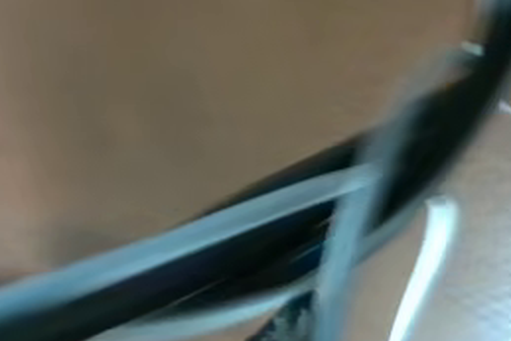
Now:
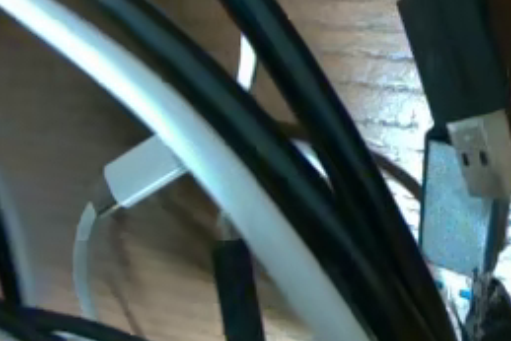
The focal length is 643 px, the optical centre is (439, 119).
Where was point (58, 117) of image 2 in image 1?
out of view
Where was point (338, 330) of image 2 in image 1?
moved
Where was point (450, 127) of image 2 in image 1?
moved
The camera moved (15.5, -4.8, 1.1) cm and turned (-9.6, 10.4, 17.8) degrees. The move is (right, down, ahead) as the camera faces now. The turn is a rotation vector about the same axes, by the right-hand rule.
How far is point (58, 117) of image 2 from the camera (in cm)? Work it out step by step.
Same point in image 1: out of view, so can't triangulate
Depth by eye ≈ 15.0 cm
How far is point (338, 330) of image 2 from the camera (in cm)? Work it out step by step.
Same point in image 1: it moved, so can't triangulate
Depth by eye ≈ 6.4 cm
